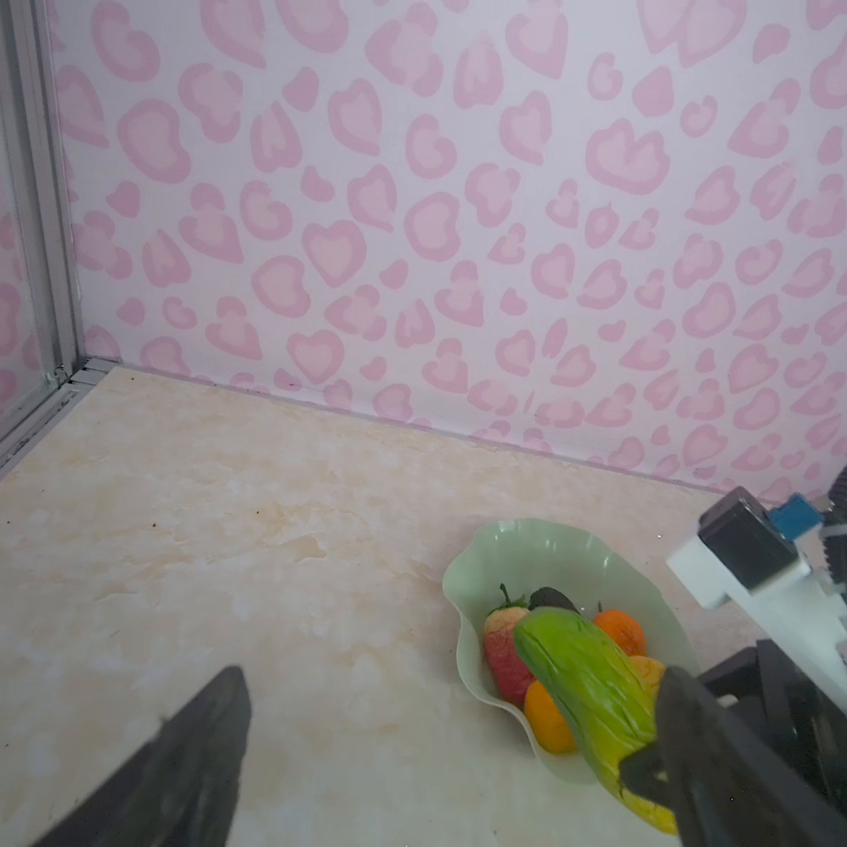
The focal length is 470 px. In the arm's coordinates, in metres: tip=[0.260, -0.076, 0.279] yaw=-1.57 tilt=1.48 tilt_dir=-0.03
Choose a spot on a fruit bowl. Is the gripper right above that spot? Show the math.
Fruit bowl: at (529, 554)
Spot straight below the gripper: below the image
Error right in the image ≈ 0.157 m
Error up in the image ≈ 0.281 m
Image right, in the arm's axes = (cos(yaw), sin(yaw)) = (cos(-1.57), sin(-1.57)) = (0.001, -1.000)
Image up, in the arm's axes = (-sin(yaw), cos(yaw)) = (1.000, 0.001)
Move = error right · image right + error up · image up = 0.157 · (0.001, -1.000) + 0.281 · (1.000, 0.001) = (0.281, -0.157) m
Goal = tip + move = (0.260, -0.076) + (0.281, -0.157) = (0.541, -0.233) m
Distance to move = √(0.281² + (-0.157)²) = 0.322 m
Lined up (within 0.02 m)? 0.322 ≥ 0.02, so no
